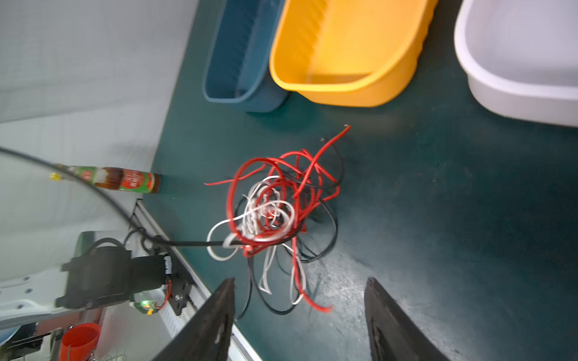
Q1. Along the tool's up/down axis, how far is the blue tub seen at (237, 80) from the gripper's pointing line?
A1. 6.2 cm up

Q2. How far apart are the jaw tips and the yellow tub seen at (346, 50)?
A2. ~26.9 cm

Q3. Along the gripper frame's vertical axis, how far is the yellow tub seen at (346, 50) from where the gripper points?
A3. 10.3 cm up

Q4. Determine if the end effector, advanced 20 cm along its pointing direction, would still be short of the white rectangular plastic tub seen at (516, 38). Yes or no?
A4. no

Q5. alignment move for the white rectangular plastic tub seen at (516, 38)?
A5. 18.0 cm right, 10.6 cm up

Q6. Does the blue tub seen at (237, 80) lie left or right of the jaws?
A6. left

